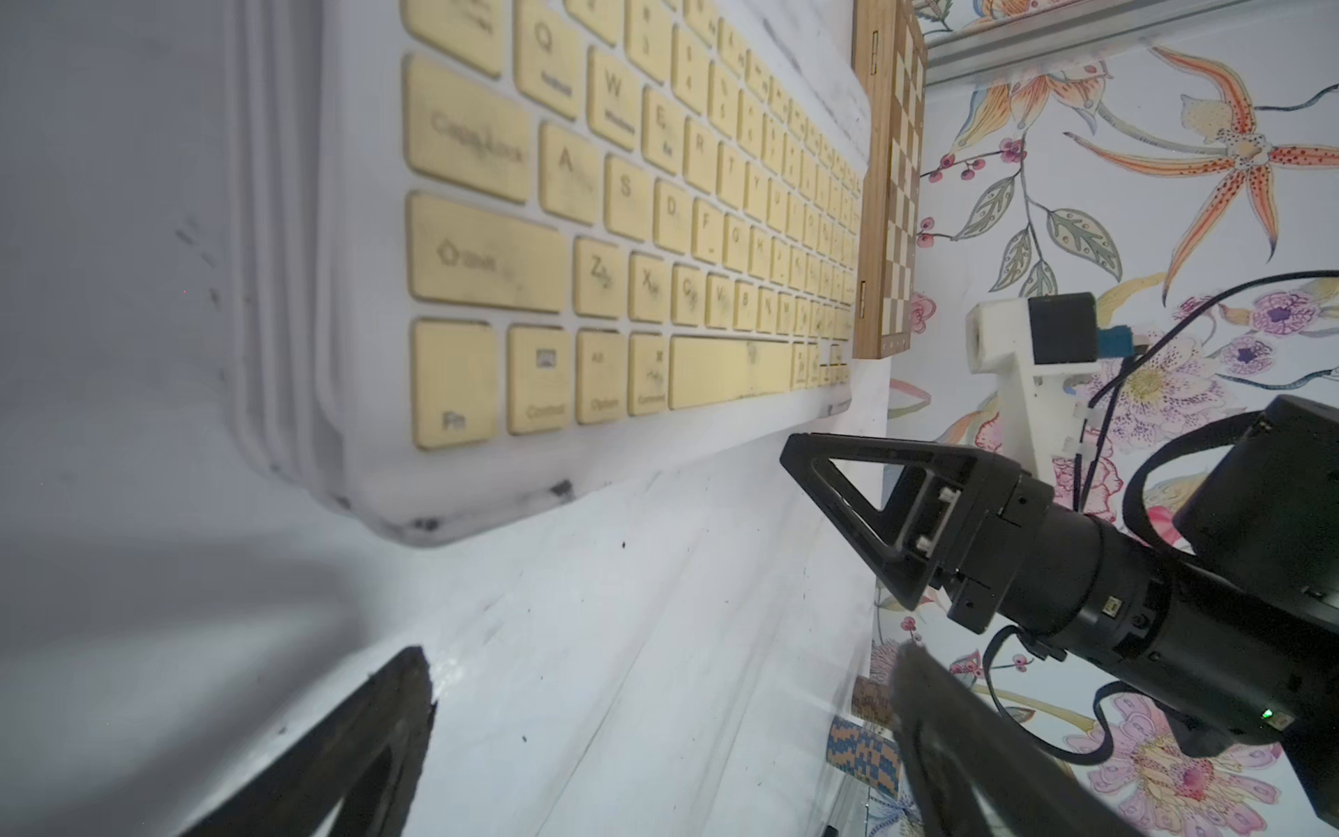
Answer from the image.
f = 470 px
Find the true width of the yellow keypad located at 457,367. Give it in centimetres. I'd estimate 1.3 cm.
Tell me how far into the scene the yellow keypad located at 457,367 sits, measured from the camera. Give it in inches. Maybe 2.8 in.
